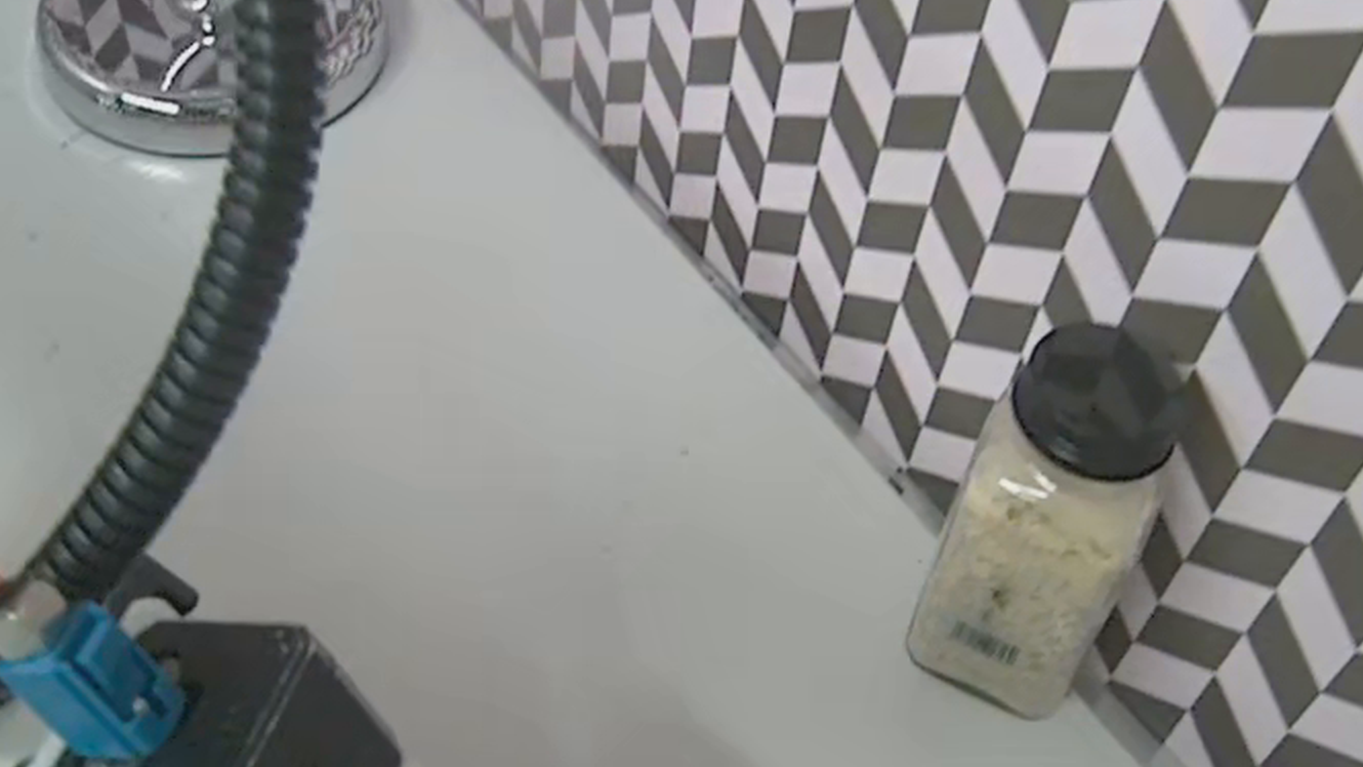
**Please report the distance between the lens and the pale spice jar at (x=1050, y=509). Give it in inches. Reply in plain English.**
In camera coordinates, the pale spice jar at (x=1050, y=509) has a depth of 15.2 inches.

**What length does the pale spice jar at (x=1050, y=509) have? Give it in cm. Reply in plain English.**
Judging from the image, the pale spice jar at (x=1050, y=509) is about 11.6 centimetres long.

